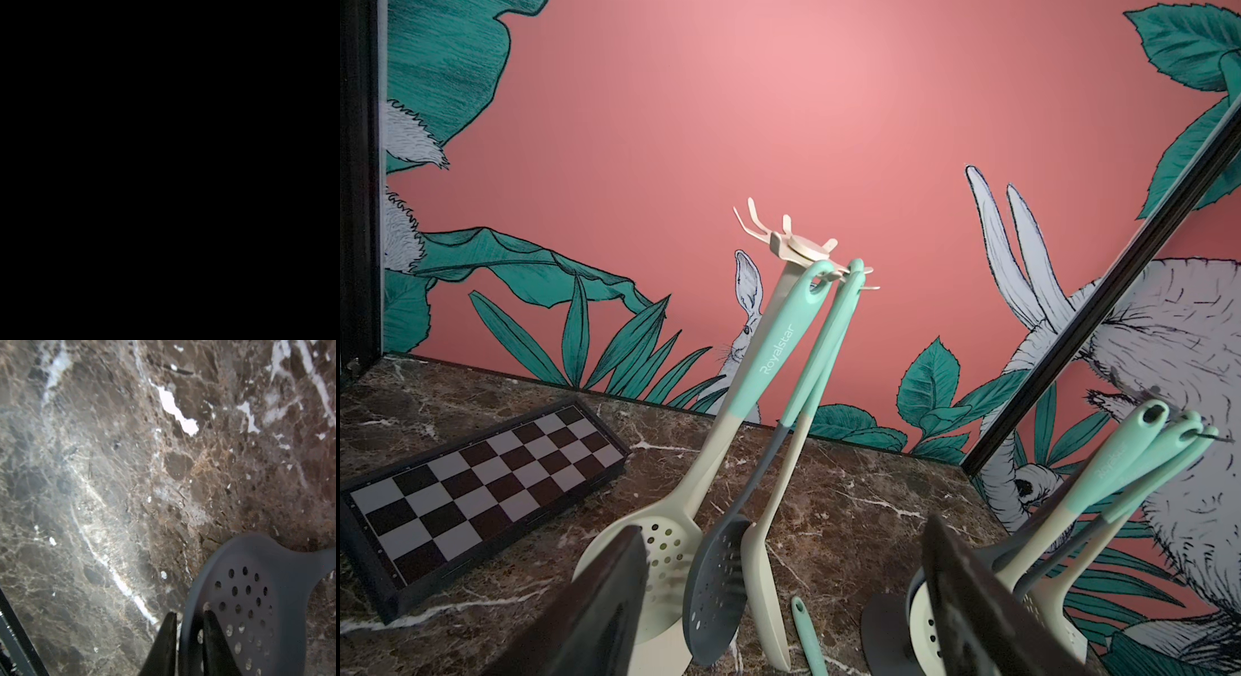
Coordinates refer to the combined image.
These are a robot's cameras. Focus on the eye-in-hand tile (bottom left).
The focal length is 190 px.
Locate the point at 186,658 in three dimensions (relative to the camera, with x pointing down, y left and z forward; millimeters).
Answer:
(58, -8, 76)

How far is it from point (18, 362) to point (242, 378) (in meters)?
0.12

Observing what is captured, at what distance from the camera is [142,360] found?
108mm

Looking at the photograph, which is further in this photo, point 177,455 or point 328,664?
point 328,664

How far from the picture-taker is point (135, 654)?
136 mm

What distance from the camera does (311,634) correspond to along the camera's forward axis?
0.444 feet

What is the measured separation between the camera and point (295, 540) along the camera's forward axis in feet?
0.40

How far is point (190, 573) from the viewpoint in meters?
0.13

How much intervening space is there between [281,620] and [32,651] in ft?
0.56

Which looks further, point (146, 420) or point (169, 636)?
point (146, 420)

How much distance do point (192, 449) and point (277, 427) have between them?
0.06 m

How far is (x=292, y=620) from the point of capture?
0.12 meters

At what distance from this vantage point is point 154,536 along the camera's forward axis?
0.12 meters

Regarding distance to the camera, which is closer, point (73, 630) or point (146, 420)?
point (146, 420)

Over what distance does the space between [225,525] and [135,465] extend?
6.8 centimetres

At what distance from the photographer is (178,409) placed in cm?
11.1

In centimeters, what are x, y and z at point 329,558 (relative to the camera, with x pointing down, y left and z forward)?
(3.2, -11.2, 11.9)

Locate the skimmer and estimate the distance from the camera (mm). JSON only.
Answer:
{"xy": [255, 587], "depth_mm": 115}
